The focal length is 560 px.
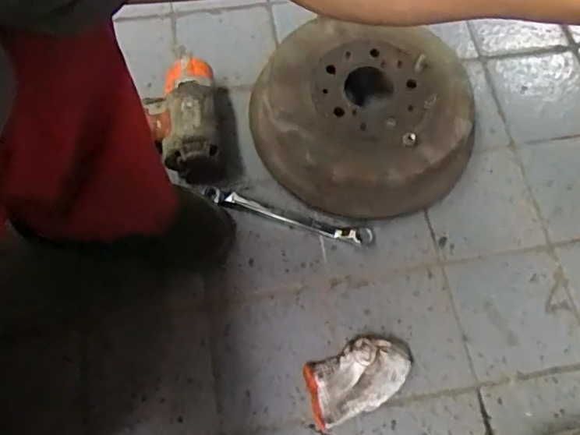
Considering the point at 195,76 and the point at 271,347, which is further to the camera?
the point at 195,76

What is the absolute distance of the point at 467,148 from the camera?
76.5cm

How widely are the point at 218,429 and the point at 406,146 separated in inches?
16.29

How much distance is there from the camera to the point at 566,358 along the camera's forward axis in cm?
68.0

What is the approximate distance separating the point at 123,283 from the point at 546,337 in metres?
0.534

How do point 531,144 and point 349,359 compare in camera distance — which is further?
point 531,144

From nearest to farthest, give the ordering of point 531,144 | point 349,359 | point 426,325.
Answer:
point 349,359 → point 426,325 → point 531,144

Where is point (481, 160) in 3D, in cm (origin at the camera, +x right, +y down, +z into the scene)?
(27.8, -8.3, 80.8)

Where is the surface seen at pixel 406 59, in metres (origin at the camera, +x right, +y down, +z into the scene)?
(0.163, -0.220, 0.776)

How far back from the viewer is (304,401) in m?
0.649

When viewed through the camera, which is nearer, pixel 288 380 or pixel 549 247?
pixel 288 380

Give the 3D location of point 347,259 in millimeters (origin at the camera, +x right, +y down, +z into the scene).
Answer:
(74, 54, 719)

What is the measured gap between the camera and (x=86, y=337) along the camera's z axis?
2.238 ft

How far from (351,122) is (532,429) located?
16.91 inches

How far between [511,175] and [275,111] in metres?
0.351

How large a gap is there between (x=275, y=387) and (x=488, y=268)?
322mm

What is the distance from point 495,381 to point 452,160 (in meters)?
0.285

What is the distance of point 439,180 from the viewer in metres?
0.745

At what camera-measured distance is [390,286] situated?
2.353ft

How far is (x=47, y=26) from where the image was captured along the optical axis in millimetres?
284

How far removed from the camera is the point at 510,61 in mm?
866

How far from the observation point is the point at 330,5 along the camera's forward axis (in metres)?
0.378

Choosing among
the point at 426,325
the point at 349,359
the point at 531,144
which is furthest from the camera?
the point at 531,144
